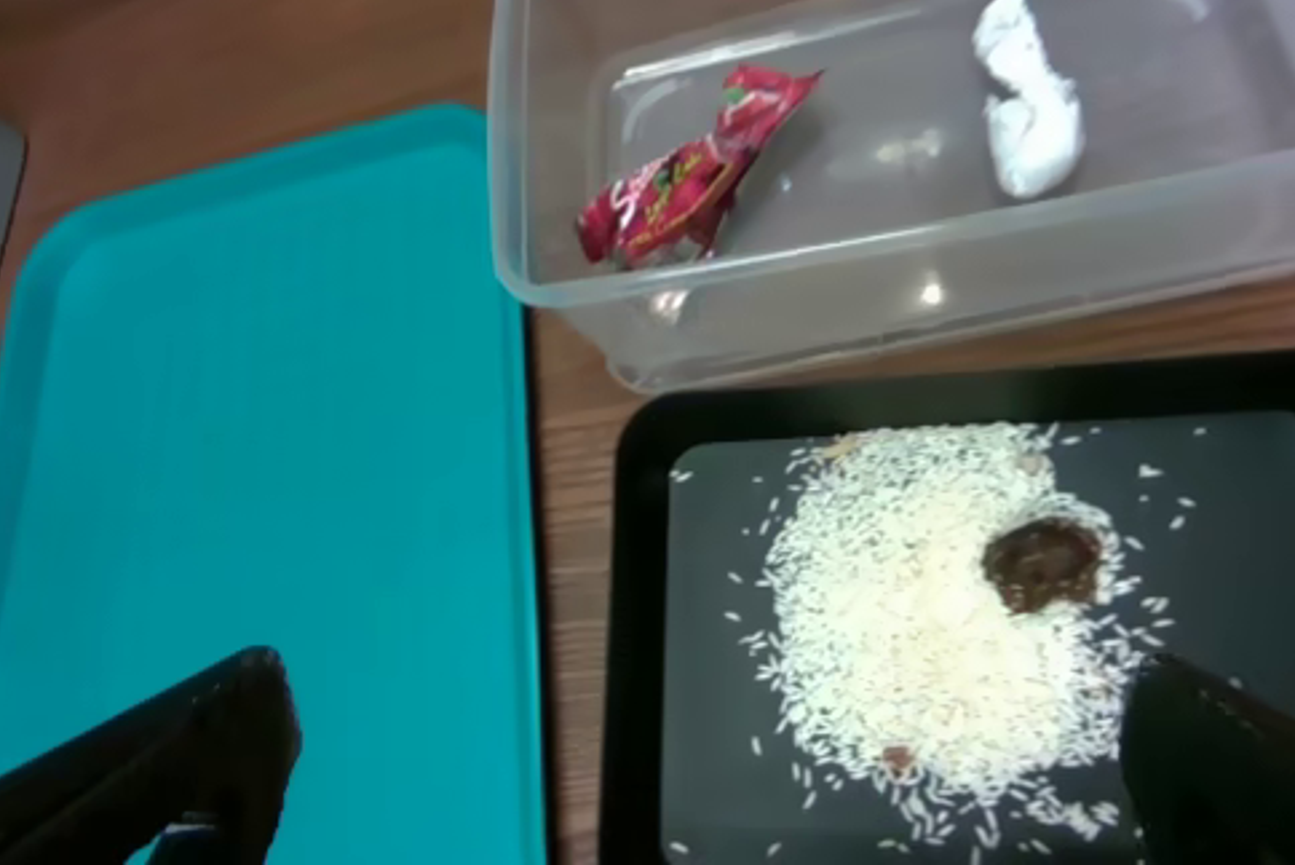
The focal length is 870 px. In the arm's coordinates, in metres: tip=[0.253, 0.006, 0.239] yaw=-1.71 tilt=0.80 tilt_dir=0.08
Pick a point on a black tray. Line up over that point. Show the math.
Black tray: at (1290, 413)
Spot straight below the gripper: (850, 696)
Error right in the image ≈ 0.167 m
Error up in the image ≈ 0.098 m
Image right, in the arm's axes = (cos(yaw), sin(yaw)) = (cos(-1.71), sin(-1.71)) = (-0.139, -0.990)
Image up, in the arm's axes = (-sin(yaw), cos(yaw)) = (0.990, -0.139)
Move = error right × image right + error up × image up = 0.167 × (-0.139, -0.990) + 0.098 × (0.990, -0.139) = (0.074, -0.179) m
New position = tip + move = (0.253, 0.006) + (0.074, -0.179) = (0.327, -0.173) m
Distance to move = √(0.074² + (-0.179)²) = 0.194 m
Already lined up (within 0.02 m)? 0.194 ≥ 0.02, so no
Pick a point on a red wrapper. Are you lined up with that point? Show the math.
Red wrapper: at (648, 223)
Spot straight below the gripper: (850, 696)
Error right in the image ≈ -0.071 m
Error up in the image ≈ 0.184 m
Image right, in the arm's axes = (cos(yaw), sin(yaw)) = (cos(-1.71), sin(-1.71)) = (-0.139, -0.990)
Image up, in the arm's axes = (-sin(yaw), cos(yaw)) = (0.990, -0.139)
Move = error right × image right + error up × image up = -0.071 × (-0.139, -0.990) + 0.184 × (0.990, -0.139) = (0.192, 0.045) m
New position = tip + move = (0.253, 0.006) + (0.192, 0.045) = (0.445, 0.051) m
Distance to move = √(0.192² + 0.045²) = 0.197 m
Lined up (within 0.02 m)? 0.197 ≥ 0.02, so no
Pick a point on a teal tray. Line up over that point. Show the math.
Teal tray: at (250, 488)
Spot straight below the gripper: (850, 696)
Error right in the image ≈ -0.284 m
Error up in the image ≈ 0.093 m
Image right, in the arm's axes = (cos(yaw), sin(yaw)) = (cos(-1.71), sin(-1.71)) = (-0.139, -0.990)
Image up, in the arm's axes = (-sin(yaw), cos(yaw)) = (0.990, -0.139)
Move = error right × image right + error up × image up = -0.284 × (-0.139, -0.990) + 0.093 × (0.990, -0.139) = (0.132, 0.268) m
New position = tip + move = (0.253, 0.006) + (0.132, 0.268) = (0.385, 0.274) m
Distance to move = √(0.132² + 0.268²) = 0.299 m
Already lined up (within 0.02 m)? 0.299 ≥ 0.02, so no
